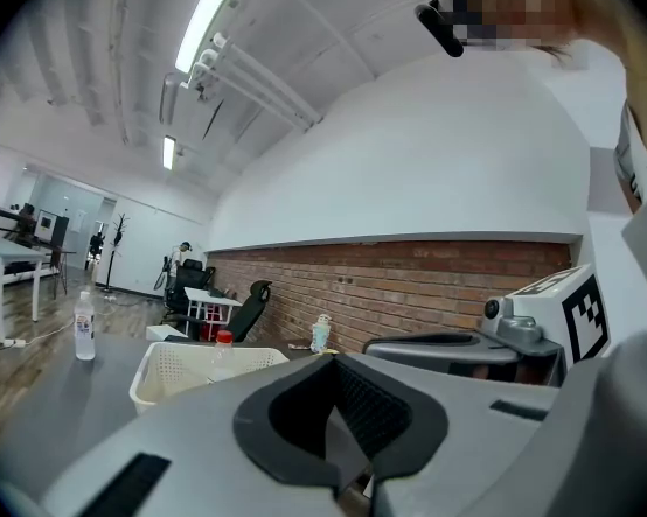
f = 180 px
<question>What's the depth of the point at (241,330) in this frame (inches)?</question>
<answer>43.8in or so.</answer>
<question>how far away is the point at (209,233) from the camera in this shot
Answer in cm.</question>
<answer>About 402.9cm.</answer>
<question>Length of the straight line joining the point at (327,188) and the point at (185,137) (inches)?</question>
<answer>Just about 102.6in.</answer>
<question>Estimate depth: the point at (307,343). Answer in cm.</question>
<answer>Approximately 103.9cm.</answer>
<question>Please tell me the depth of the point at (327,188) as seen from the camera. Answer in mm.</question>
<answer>1222mm, roughly.</answer>
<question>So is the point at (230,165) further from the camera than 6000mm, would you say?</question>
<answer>no</answer>
